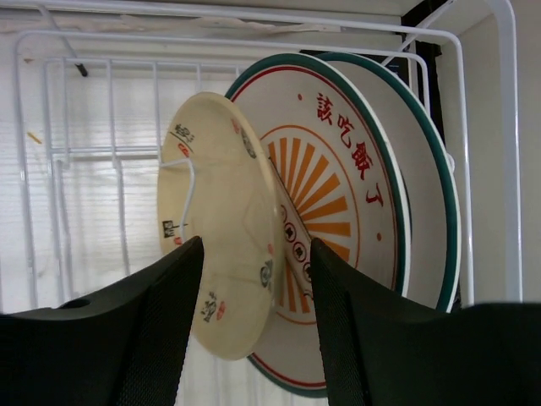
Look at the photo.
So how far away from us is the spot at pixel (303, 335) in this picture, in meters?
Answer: 0.180 meters.
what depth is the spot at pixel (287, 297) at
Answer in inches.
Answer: 7.6 inches.
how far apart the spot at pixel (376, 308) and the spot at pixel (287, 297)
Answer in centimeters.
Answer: 12.4 centimeters.
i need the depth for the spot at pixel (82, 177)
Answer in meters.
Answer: 0.249 meters.
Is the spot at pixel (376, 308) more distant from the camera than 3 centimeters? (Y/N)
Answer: Y.
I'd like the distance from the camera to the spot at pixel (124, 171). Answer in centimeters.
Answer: 25.7 centimeters.
